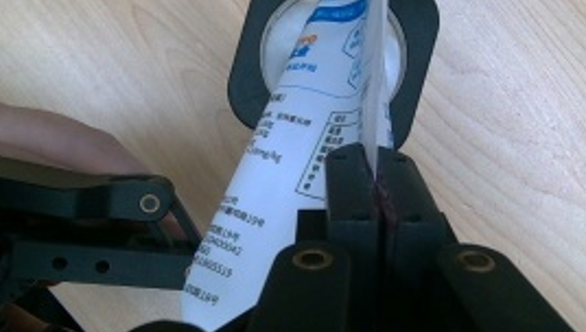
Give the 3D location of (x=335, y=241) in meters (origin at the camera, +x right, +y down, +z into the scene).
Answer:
(0.007, 0.012, 0.078)

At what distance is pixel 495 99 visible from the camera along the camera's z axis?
0.851 feet

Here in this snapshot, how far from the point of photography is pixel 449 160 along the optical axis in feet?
0.86

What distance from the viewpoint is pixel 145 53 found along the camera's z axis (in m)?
0.27

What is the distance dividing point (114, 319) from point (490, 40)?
26.4cm

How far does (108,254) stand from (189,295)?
2.4cm

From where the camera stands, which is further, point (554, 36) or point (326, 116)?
point (554, 36)

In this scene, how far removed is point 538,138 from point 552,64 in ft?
0.14

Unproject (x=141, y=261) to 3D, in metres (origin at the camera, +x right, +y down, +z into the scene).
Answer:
(-0.041, 0.026, 0.131)

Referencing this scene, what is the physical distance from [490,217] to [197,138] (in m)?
0.17

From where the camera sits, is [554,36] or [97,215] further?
[554,36]

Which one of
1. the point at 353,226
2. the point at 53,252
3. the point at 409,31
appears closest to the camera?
the point at 353,226

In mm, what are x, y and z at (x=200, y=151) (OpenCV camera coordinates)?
(-51, -8, 270)

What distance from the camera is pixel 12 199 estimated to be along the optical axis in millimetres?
118

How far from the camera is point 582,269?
258 mm

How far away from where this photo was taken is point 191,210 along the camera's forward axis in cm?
27.2

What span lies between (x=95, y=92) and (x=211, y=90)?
0.213ft

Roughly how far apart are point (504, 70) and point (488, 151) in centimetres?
4.6

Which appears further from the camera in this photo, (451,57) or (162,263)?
(451,57)

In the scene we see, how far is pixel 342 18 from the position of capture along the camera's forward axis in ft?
0.47

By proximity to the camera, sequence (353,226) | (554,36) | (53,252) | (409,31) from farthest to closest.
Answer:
(554,36)
(409,31)
(53,252)
(353,226)

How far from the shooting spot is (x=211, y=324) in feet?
0.41

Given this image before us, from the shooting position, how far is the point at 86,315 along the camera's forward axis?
0.904 feet
